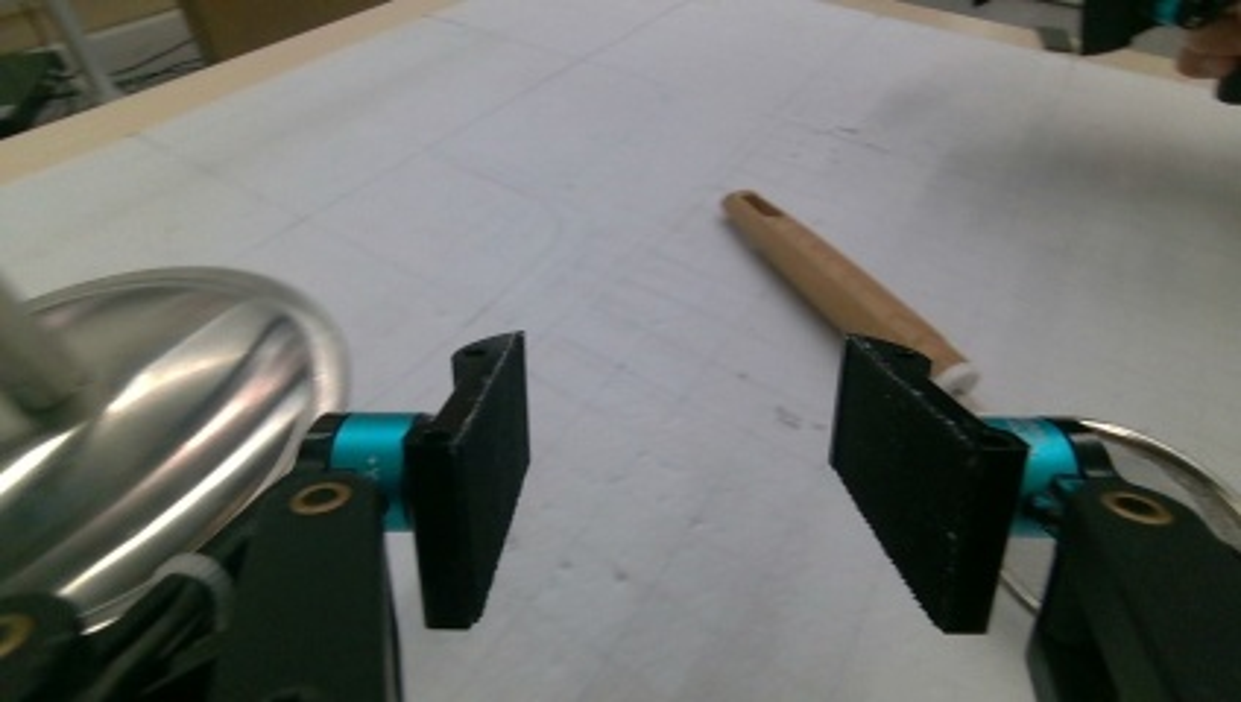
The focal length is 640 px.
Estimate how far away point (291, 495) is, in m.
0.067
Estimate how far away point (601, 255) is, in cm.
25.2
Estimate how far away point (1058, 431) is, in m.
0.078
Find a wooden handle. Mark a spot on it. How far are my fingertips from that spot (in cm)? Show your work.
Where the fingertips would meet: pixel (678, 387), depth ≈ 11.2 cm
Wooden handle: pixel (850, 299), depth ≈ 21.2 cm
Forward = object depth - fingertip depth = 21.2 - 11.2 = 10.0 cm
Right of the fingertips ≈ 6.7 cm
Down from the fingertips ≈ -2.3 cm
Distance = √(forward² + right² + down²) = √(10.0² + 6.7² + (-2.3)²) = 12.3 cm
